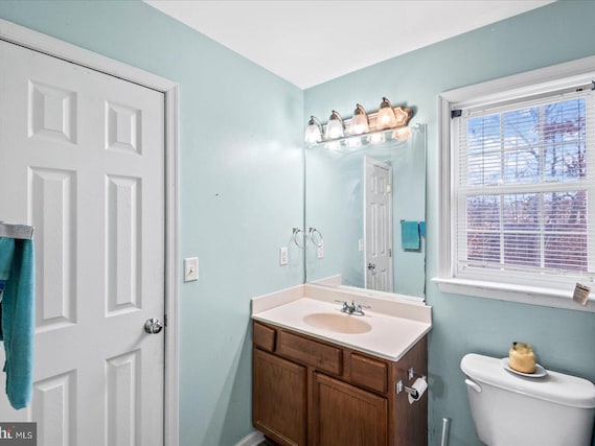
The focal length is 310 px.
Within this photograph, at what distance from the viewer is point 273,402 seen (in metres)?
1.84

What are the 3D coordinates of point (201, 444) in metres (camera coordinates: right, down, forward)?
(-0.51, 1.18, 1.65)

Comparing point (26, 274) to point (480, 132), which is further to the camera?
point (480, 132)

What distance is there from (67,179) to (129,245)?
0.36 m

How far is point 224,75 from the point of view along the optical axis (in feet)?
5.87

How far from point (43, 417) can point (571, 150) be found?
2.54 metres

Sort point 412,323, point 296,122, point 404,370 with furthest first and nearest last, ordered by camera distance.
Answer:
point 296,122
point 412,323
point 404,370

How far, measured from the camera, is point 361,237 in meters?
2.11

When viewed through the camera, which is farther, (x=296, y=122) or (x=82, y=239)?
(x=296, y=122)

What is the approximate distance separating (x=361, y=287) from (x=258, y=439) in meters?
1.16

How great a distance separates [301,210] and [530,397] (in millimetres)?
1646

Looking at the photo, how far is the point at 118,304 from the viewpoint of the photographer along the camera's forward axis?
1355 millimetres

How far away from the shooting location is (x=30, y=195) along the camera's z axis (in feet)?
3.71

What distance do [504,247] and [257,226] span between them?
1.41 m

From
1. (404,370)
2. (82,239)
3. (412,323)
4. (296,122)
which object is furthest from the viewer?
(296,122)

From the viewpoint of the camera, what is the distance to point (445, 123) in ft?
5.75

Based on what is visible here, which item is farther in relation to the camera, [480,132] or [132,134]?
[480,132]

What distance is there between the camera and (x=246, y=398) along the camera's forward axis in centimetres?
192

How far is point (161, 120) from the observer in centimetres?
150

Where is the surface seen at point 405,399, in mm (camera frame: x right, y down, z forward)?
(518, 849, 1486)

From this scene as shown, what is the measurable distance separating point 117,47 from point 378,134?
1.44 metres

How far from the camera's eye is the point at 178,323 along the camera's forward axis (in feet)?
5.06

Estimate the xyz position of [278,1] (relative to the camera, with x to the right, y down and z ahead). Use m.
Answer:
(-0.09, -1.04, 1.45)
